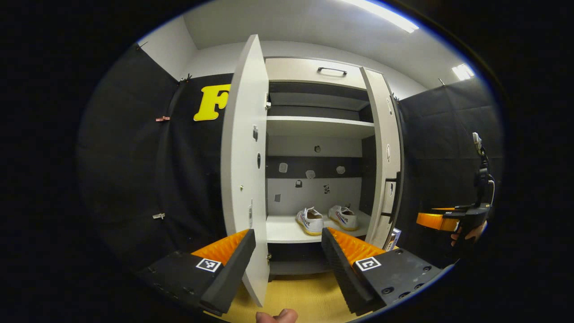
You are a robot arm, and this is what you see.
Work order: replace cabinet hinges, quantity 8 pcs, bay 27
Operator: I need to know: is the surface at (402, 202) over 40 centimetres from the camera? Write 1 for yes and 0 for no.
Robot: 1
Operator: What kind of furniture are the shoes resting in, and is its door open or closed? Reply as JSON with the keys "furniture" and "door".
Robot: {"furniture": "cabinet", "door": "open"}
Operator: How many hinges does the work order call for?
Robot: 8 pcs
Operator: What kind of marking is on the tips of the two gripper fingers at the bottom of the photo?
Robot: Black-and-white square markers
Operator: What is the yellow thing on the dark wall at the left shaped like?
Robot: The letter F
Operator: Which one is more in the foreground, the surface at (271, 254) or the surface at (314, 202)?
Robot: surface at (271, 254)
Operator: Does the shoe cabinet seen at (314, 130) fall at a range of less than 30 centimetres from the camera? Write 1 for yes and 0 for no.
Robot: 0
